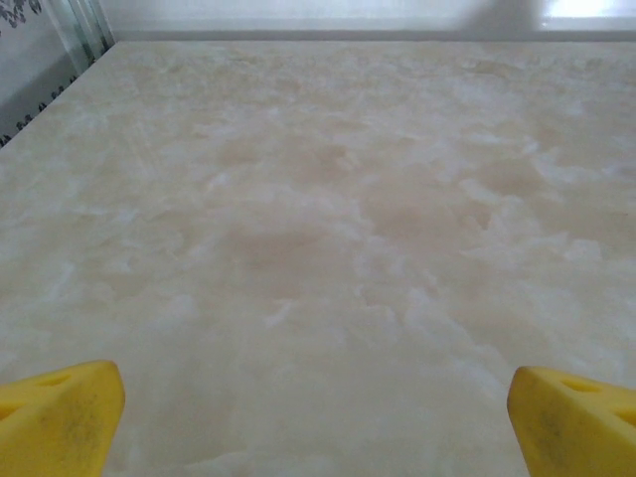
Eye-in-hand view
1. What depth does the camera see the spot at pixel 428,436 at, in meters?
0.142 meters
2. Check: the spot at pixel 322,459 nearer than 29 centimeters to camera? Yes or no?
yes
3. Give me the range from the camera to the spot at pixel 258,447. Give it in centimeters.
14.3 centimeters
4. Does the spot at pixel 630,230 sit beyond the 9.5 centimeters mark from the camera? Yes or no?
yes
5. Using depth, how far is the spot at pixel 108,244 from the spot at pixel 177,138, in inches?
4.0 inches
